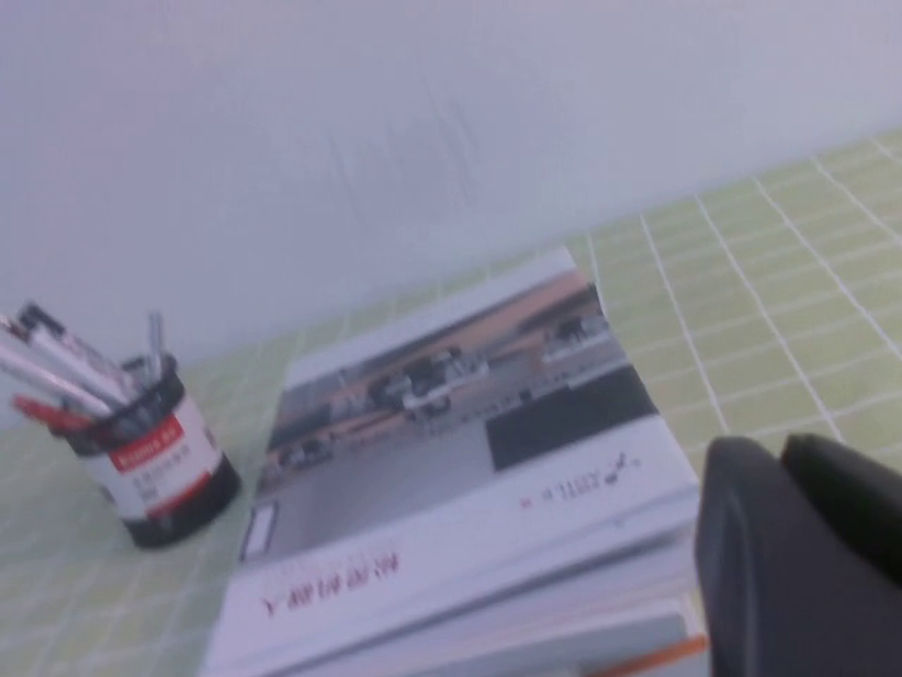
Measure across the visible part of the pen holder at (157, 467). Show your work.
Real span ~ 10.0 cm
Edge pixels: (124, 407), (205, 524)
Span in the image = sqrt((205 - 124)**2 + (524 - 407)**2) = 142 px
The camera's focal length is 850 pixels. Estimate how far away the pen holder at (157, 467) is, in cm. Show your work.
Distance = focal length * real span / span in the image = 850 * 10.0 / 142 = 59.9 cm
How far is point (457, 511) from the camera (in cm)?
37.7
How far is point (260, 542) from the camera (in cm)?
41.9
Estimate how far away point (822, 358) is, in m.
0.48
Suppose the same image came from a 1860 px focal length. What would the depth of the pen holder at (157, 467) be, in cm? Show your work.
Distance = focal length * real span / span in the image = 1860 * 10.0 / 142 = 131.0 cm
